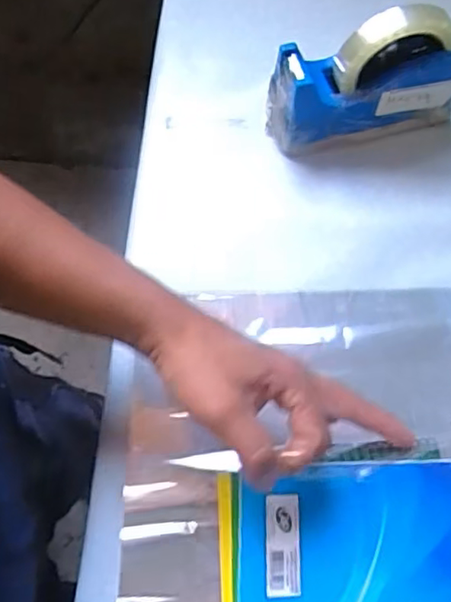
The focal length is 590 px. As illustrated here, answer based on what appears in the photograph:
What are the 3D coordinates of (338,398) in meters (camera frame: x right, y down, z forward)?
(0.068, 0.057, 0.357)

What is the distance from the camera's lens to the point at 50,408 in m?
0.602

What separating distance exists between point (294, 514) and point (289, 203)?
0.254 m

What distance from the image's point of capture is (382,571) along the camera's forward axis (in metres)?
0.351

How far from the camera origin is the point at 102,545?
0.419 m

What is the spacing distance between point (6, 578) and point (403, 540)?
0.222 meters

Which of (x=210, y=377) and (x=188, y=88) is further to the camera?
(x=188, y=88)

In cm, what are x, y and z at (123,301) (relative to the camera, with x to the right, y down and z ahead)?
(-5.5, -0.1, 33.4)

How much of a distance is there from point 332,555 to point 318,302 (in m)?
0.178

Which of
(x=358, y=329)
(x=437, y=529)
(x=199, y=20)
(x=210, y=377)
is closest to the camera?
(x=210, y=377)

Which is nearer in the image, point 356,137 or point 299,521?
point 299,521

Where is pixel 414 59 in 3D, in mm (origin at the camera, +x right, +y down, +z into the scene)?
(153, -195, 440)

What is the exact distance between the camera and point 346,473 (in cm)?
36.4

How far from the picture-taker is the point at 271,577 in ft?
1.158

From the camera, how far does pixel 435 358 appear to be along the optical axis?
1.437ft

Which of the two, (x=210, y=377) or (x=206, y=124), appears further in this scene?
(x=206, y=124)

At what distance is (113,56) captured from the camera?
1.215m

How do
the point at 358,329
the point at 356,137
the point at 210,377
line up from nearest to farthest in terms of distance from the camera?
the point at 210,377, the point at 358,329, the point at 356,137

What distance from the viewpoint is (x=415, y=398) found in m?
0.437

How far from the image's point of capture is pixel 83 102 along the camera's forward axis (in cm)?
133.6

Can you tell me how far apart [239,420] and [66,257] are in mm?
132

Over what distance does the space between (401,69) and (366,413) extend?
0.271 meters

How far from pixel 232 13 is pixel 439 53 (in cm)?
23.1
